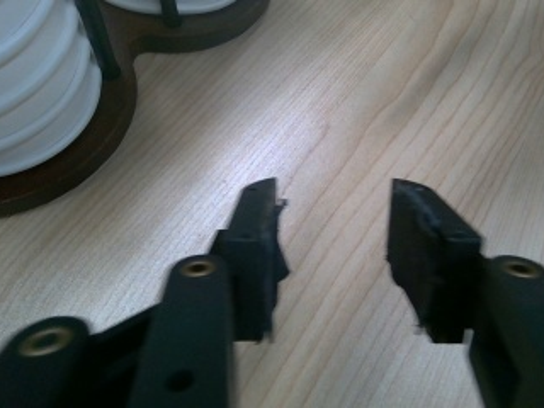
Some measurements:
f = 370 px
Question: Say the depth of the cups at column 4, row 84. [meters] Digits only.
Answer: 0.105

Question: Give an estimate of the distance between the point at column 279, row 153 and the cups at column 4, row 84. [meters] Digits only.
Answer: 0.095

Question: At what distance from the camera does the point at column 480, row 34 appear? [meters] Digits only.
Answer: 0.204

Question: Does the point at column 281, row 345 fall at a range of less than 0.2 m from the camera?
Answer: Yes

